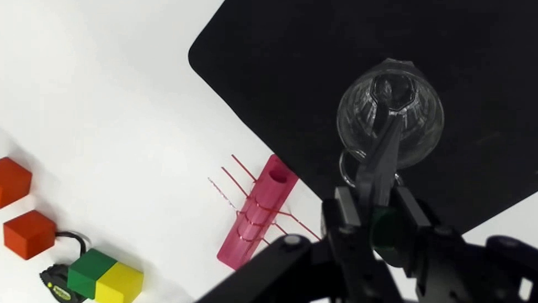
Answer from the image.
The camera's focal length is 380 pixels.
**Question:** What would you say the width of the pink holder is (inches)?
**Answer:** 1.7 inches.

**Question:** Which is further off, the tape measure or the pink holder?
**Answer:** The tape measure.

